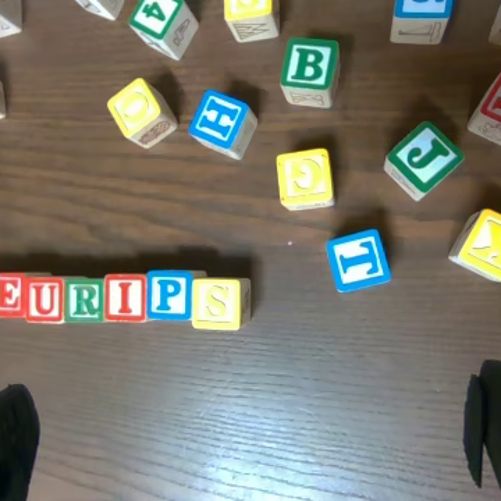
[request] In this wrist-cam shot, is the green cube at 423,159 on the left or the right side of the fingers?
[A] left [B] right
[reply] B
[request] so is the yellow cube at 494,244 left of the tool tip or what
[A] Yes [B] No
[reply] B
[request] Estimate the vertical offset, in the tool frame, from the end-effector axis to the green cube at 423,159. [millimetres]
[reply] Up by 13 millimeters
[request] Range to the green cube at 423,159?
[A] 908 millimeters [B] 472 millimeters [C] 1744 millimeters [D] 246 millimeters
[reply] D
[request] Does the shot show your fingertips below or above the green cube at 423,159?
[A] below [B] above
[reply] A
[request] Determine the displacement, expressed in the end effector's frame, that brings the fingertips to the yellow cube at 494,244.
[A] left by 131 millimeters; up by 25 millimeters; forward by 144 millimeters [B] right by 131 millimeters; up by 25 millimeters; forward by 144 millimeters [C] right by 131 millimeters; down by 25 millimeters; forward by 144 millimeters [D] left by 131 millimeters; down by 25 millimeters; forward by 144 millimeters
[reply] C
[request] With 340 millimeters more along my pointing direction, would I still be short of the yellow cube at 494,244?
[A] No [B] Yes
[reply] A
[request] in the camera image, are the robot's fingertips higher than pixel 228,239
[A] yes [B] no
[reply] B
